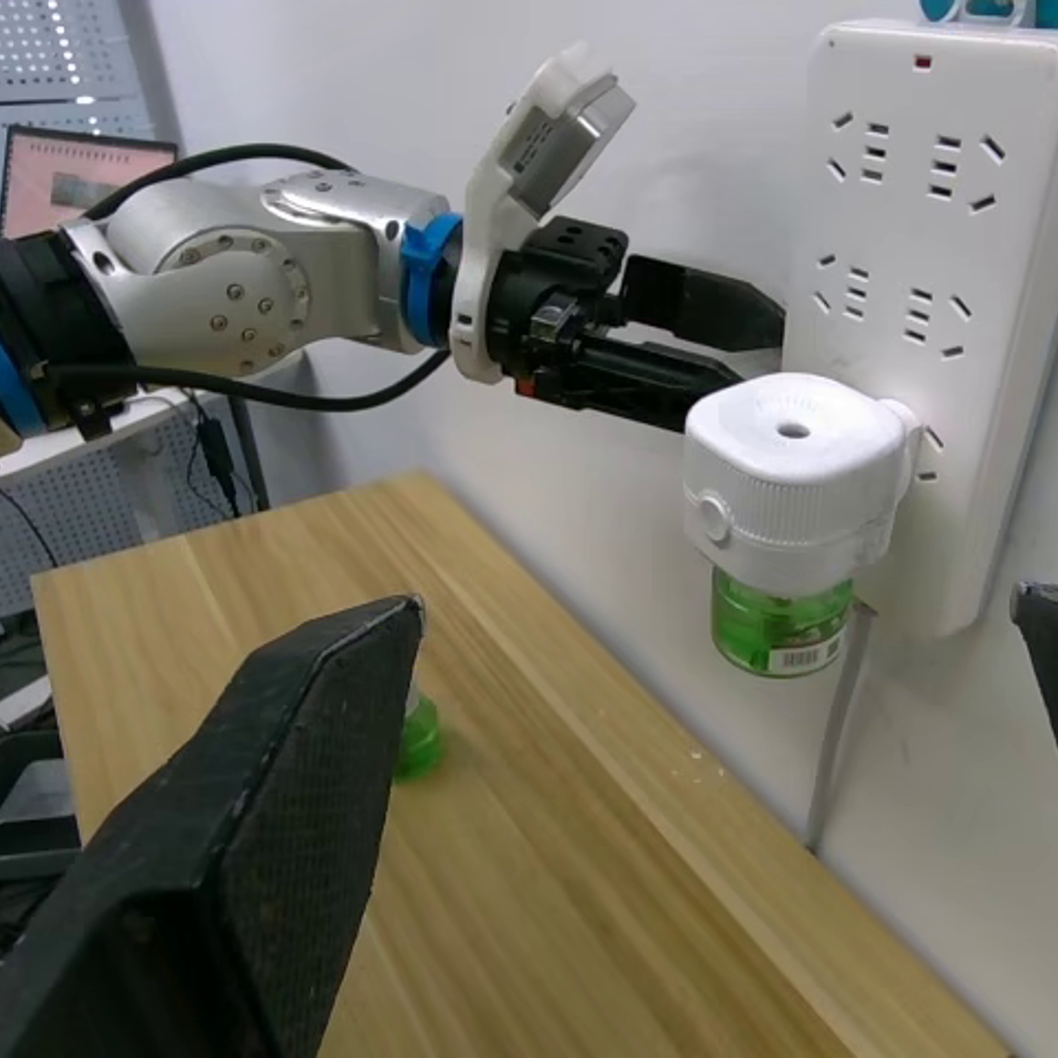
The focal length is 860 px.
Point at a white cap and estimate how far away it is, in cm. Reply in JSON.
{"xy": [796, 472], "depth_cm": 20.8}
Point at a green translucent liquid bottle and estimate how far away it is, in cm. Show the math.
Location: (772, 638)
Edges: (713, 620), (845, 633)
Size in pixels = √((845 − 713)² + (633 − 620)²) = 133 px
Real size ≈ 3.8 cm
Distance = focal length × real size ÷ size in pixels = 860 × 3.8 ÷ 133 = 24.6 cm
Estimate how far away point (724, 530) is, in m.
0.222
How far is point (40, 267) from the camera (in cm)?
26.6
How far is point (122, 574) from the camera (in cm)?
61.2
